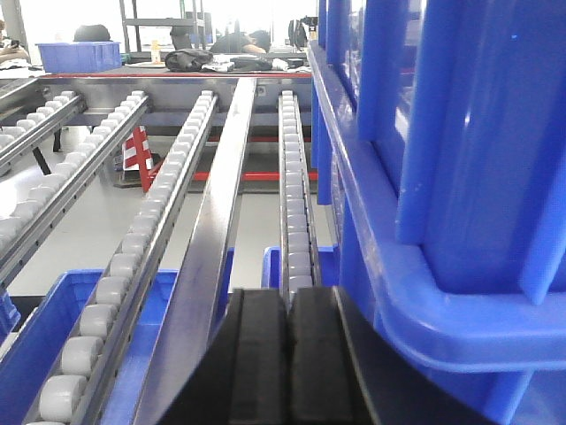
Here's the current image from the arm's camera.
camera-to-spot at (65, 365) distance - 33.6 cm
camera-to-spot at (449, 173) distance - 15.9 cm
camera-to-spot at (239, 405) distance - 7.2 cm
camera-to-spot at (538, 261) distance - 14.7 cm
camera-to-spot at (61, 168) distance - 63.0 cm
